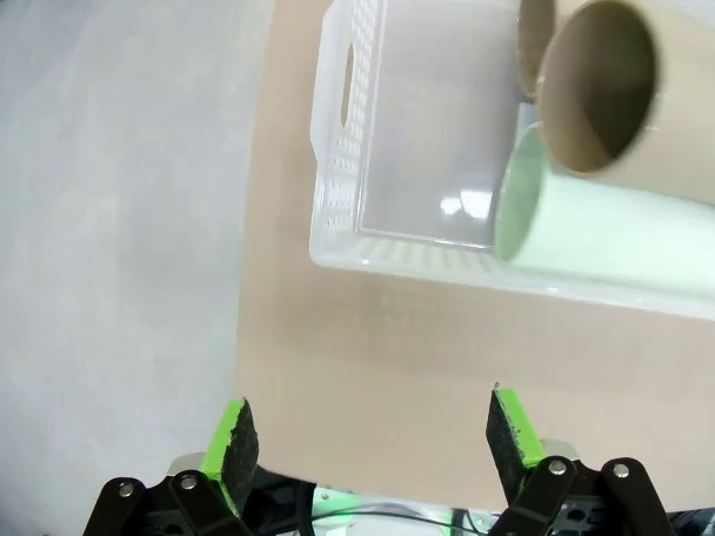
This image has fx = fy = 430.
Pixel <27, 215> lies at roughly 57.4 inches from the camera.
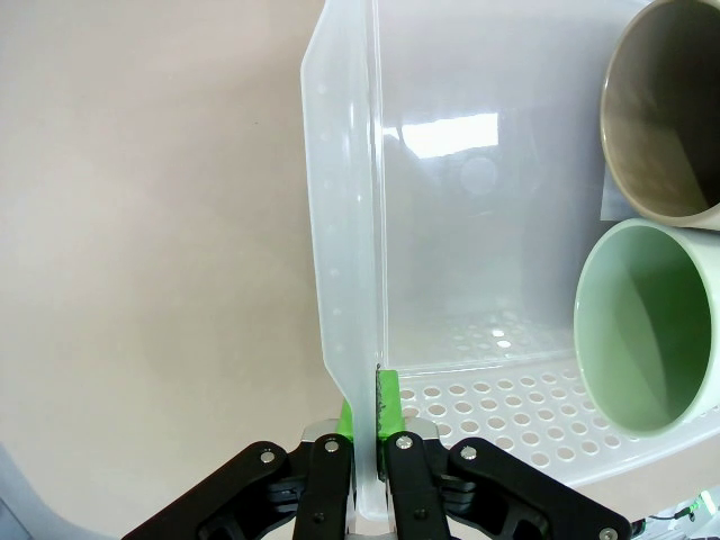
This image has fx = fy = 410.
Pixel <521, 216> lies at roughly 7.5 inches from the camera.
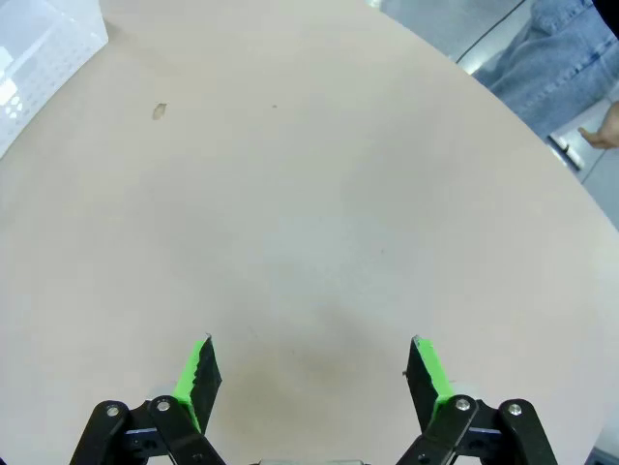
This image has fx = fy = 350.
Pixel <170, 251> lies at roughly 9.6 inches from the camera.
